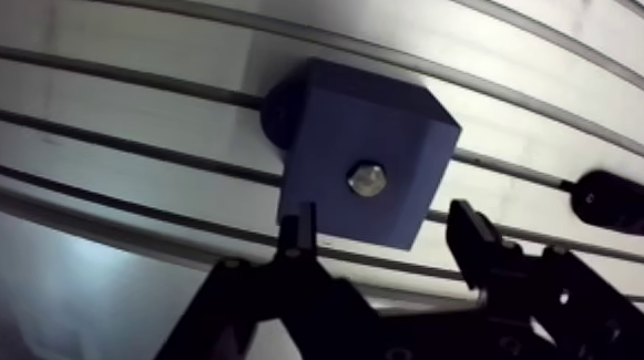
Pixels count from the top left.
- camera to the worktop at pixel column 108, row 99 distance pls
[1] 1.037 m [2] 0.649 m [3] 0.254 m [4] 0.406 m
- 3
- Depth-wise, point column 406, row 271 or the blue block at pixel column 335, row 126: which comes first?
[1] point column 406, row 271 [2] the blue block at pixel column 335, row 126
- 2
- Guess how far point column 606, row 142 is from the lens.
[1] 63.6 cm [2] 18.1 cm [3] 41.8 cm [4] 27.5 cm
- 4
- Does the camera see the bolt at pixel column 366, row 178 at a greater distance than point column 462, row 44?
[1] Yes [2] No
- 2
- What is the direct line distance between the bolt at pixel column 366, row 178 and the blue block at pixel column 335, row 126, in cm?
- 3.0 cm
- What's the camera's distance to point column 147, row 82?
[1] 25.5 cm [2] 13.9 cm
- 1
